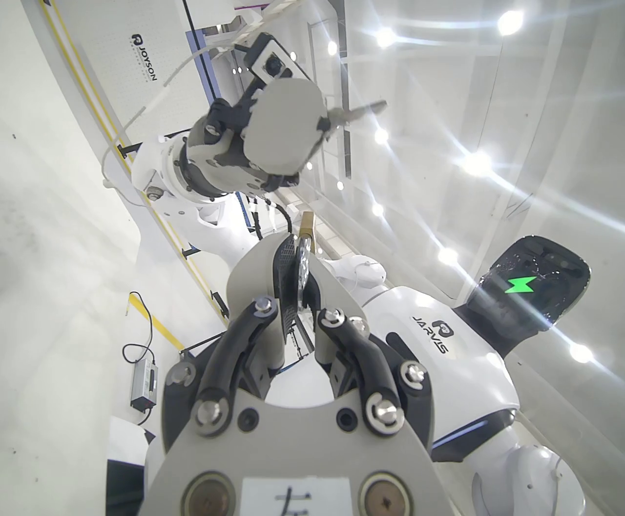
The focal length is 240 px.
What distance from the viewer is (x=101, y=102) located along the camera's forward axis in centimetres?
210.6

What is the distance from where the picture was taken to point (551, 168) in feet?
8.040

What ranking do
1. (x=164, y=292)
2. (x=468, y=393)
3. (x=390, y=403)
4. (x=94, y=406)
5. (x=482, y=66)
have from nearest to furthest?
1. (x=390, y=403)
2. (x=94, y=406)
3. (x=468, y=393)
4. (x=164, y=292)
5. (x=482, y=66)

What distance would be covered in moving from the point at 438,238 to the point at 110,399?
4764 millimetres

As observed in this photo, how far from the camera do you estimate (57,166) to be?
0.320m

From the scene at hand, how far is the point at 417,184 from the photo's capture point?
13.333 feet

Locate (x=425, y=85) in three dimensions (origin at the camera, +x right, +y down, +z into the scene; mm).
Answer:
(1731, -2470, 3199)

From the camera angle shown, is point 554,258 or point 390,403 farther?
point 554,258

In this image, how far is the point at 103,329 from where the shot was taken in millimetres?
310

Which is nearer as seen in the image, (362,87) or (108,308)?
(108,308)

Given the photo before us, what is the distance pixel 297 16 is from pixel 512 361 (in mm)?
7347

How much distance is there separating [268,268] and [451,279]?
16.617 ft

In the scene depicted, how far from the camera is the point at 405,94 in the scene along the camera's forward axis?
3504 mm

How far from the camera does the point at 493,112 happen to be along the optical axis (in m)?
2.716

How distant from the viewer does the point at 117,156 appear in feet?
7.846

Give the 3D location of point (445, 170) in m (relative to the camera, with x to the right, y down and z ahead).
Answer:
(2.200, -1.354, 3.554)

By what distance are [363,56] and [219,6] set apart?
257.7 centimetres

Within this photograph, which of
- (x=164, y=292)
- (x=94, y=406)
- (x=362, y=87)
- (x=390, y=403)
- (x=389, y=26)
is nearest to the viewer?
(x=390, y=403)

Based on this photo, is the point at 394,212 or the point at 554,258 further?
the point at 394,212

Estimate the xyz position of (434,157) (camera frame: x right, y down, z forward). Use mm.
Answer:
(2052, -1573, 3588)

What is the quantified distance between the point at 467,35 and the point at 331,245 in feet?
15.123

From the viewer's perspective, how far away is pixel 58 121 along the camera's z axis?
1.153 ft

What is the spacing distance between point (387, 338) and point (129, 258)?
527 millimetres
